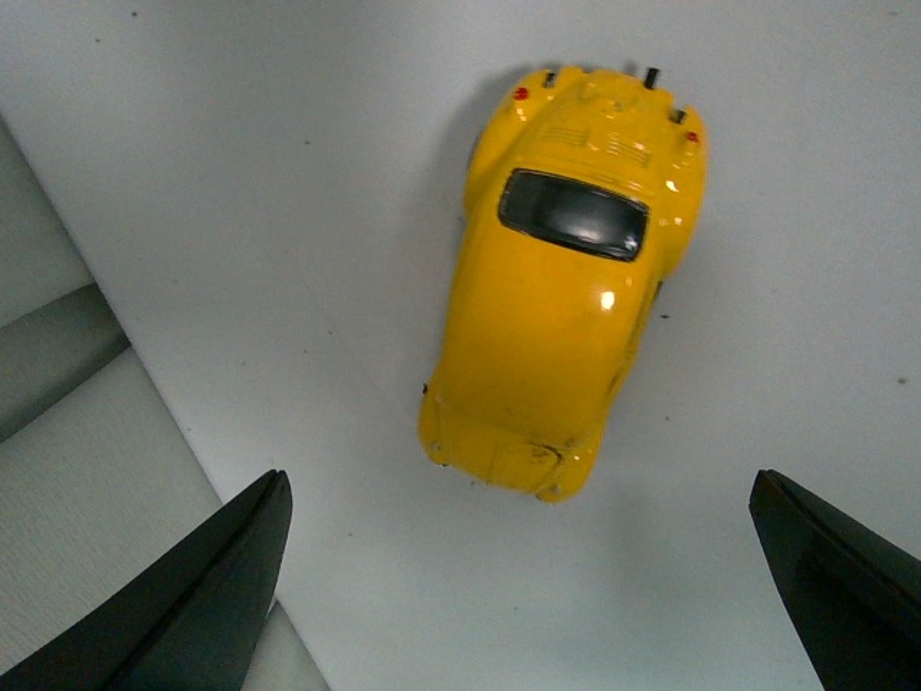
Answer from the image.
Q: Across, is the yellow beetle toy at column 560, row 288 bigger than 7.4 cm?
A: No
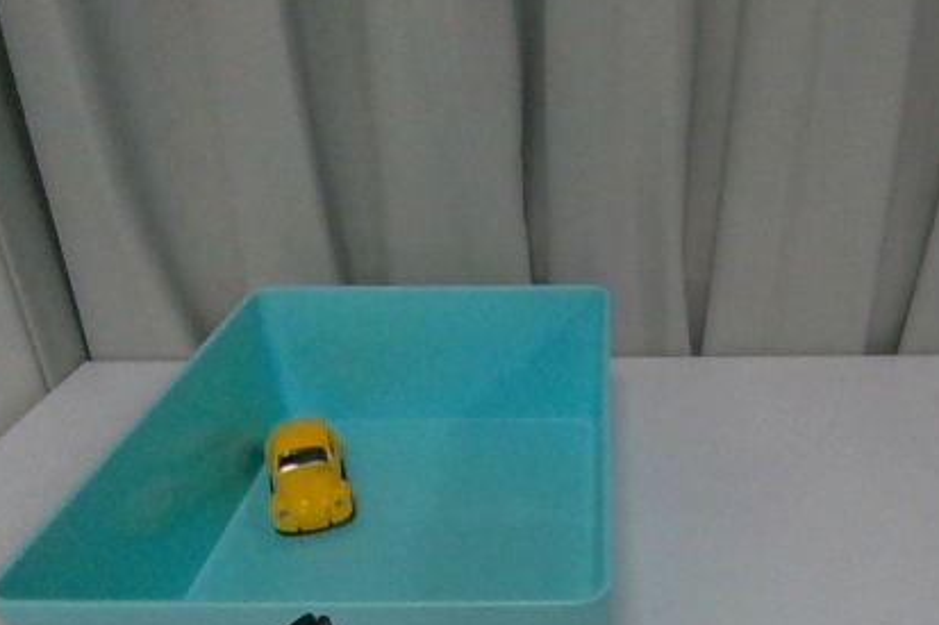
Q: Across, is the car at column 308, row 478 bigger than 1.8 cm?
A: Yes
